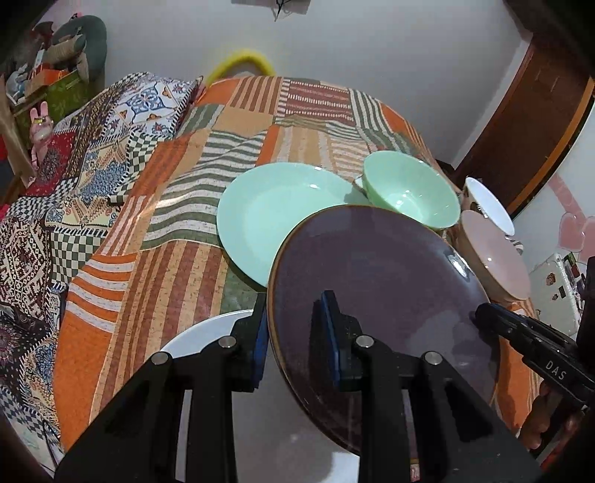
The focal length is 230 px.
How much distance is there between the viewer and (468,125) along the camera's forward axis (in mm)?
1545

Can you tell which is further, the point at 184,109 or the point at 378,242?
the point at 184,109

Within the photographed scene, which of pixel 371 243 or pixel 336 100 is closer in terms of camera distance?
pixel 371 243

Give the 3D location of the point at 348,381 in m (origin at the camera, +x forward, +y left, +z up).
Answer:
(0.064, -0.016, -0.046)

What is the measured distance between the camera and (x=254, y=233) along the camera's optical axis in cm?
22.8

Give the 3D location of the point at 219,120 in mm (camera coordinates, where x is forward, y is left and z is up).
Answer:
(409, 165, 250)

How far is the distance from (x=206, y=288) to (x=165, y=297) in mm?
38

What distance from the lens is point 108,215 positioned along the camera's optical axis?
29.3 centimetres

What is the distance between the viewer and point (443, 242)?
177 millimetres

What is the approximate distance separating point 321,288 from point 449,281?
4.81 inches

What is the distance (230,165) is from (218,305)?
0.197m

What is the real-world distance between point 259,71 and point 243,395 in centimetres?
143.1

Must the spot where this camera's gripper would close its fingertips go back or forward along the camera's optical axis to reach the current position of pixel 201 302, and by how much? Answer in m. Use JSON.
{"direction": "forward", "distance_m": 0.040}

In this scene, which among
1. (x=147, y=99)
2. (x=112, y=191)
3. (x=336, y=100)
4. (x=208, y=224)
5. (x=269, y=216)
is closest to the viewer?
(x=208, y=224)

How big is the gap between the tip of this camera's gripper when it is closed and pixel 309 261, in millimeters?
24

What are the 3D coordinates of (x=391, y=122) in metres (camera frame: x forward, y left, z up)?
(0.556, -0.266, 0.339)

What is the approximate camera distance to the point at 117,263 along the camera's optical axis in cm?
21.2

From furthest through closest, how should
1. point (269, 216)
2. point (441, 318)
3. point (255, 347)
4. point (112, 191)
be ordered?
point (112, 191) → point (269, 216) → point (441, 318) → point (255, 347)

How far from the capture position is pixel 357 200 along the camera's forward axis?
284mm

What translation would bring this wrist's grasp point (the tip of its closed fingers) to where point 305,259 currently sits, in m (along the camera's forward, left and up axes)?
(0.005, -0.004, 0.023)

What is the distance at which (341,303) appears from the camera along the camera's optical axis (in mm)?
132

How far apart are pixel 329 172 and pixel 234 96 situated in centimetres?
40.3

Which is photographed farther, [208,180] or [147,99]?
[147,99]

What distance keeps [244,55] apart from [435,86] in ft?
4.560

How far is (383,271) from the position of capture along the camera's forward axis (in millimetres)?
158

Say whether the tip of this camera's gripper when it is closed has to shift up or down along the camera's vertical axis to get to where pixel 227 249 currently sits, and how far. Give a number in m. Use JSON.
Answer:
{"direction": "up", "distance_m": 0.026}

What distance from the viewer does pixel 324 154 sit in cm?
35.0
